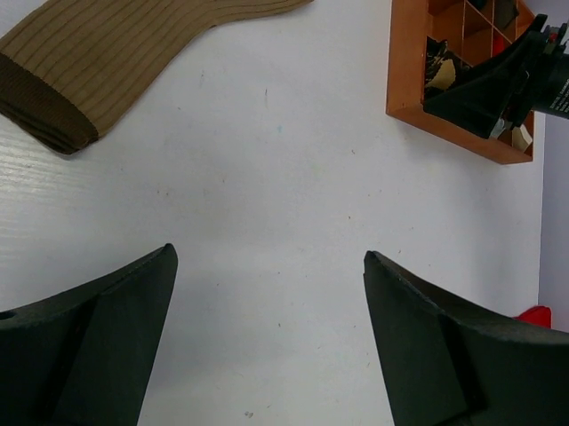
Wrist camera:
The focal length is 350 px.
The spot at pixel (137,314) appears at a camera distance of 0.11 m.
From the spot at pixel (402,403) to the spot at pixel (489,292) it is 0.60 m.
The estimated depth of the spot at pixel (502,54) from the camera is 0.39 m.
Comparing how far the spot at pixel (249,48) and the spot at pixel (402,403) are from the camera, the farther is the spot at pixel (249,48).
